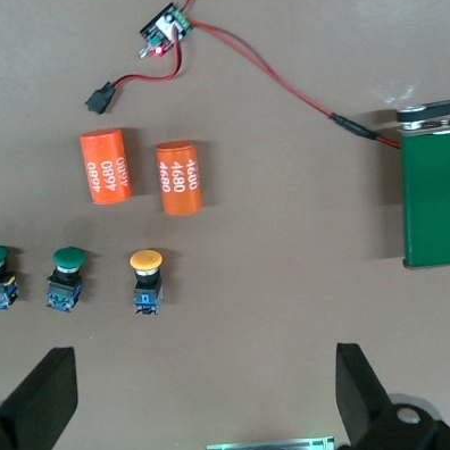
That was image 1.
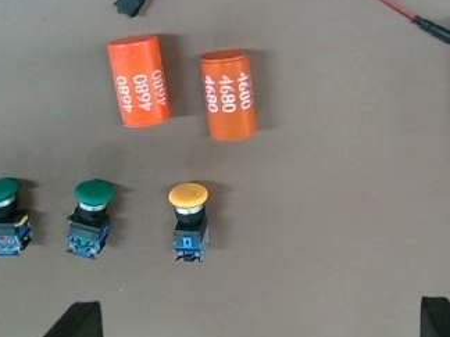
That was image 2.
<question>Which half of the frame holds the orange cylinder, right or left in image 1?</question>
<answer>left</answer>
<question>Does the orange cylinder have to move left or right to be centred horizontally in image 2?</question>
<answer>right</answer>
